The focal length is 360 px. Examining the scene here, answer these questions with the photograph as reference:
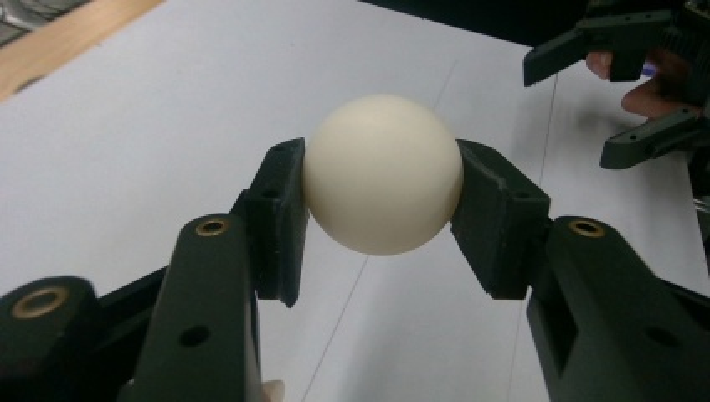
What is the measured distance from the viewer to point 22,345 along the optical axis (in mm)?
49

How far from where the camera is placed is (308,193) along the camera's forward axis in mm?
96

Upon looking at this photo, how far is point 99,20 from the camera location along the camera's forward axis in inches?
15.17

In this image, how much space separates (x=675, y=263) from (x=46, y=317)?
312 mm

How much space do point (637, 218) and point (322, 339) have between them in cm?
23.2

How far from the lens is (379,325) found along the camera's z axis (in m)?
0.195

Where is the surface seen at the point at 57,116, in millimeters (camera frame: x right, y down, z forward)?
(-220, -63, 267)

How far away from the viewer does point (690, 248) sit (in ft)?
0.790

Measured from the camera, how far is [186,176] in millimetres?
243

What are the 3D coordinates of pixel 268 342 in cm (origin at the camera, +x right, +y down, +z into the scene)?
(-4.4, 7.2, 18.5)

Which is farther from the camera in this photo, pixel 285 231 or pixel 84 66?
pixel 84 66

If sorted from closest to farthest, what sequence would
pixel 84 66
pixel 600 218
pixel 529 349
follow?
1. pixel 529 349
2. pixel 600 218
3. pixel 84 66

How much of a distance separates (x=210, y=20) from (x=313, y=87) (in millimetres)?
146

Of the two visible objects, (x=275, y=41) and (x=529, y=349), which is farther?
(x=275, y=41)

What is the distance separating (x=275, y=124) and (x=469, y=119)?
6.25 inches

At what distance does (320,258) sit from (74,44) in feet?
1.153

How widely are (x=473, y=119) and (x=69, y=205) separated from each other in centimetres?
29.5

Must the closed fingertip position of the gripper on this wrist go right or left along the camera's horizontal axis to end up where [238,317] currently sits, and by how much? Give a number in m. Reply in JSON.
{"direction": "left", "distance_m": 0.022}

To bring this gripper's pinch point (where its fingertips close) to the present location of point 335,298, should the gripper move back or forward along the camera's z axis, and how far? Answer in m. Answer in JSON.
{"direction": "forward", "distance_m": 0.094}

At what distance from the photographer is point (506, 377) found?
0.604 ft

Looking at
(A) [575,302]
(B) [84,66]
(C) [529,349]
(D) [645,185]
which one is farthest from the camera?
(B) [84,66]

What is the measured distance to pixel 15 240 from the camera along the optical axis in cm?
20.7

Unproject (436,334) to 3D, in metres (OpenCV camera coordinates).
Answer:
(0.044, 0.071, 0.195)

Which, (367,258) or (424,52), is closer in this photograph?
(367,258)

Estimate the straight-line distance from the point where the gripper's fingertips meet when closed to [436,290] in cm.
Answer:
12.4

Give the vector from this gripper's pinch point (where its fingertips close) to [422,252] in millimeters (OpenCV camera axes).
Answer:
(37, 36, 116)

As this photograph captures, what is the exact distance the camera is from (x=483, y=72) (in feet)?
1.129
